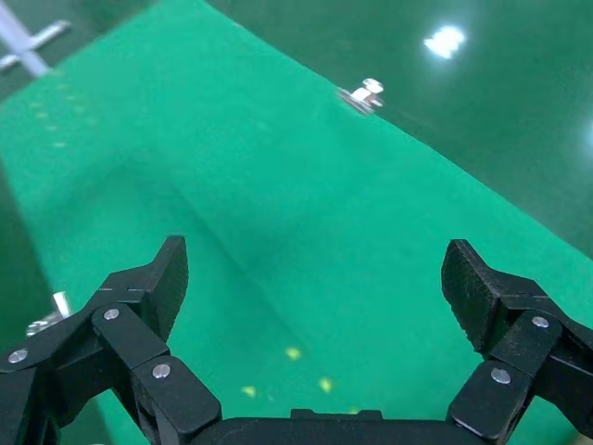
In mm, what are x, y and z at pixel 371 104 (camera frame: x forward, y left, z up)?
(706, -129, 205)

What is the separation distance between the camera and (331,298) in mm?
555

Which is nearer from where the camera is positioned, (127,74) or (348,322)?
(348,322)

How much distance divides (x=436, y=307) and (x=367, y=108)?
1.163 feet

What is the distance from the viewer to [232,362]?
21.69 inches

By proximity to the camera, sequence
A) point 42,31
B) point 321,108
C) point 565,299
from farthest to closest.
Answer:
point 42,31, point 321,108, point 565,299

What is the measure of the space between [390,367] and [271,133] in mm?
432

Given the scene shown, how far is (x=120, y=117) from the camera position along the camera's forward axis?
827mm

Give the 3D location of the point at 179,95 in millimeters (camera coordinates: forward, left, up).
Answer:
(821, 239, 259)

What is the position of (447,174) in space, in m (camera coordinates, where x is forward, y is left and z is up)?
(0.593, -0.221, 0.070)

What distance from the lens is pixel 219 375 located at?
1.799 feet

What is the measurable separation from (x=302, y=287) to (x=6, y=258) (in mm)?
1432

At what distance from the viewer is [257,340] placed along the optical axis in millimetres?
556

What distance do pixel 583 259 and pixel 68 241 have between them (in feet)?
2.58

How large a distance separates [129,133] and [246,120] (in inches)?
9.65

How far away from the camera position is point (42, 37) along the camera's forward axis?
7.250ft

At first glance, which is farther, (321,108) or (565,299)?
(321,108)

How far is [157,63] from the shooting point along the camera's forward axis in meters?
0.88

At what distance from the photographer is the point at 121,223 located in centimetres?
70.1

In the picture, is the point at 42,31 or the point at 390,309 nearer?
the point at 390,309

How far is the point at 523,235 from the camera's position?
20.65 inches

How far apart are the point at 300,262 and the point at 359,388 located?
18.9 cm

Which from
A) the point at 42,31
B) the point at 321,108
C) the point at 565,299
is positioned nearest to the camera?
the point at 565,299
